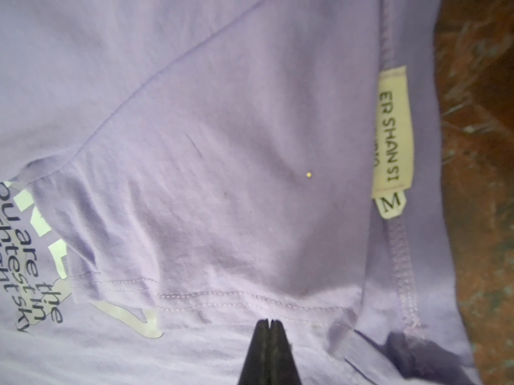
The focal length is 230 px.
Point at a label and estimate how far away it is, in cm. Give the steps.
Position in the image: (393, 135)
Edge pixels: (376, 132), (413, 133)
Size in pixels = sqrt((413 - 376)**2 + (133 - 132)**2) = 37 px
True size ~ 1.3 cm
Distance from the camera = focal length * true size / size in pixels = 230 * 1.3 / 37 = 8.1 cm
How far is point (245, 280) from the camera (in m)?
0.111
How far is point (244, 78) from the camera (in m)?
0.083
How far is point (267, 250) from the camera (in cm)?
10.5
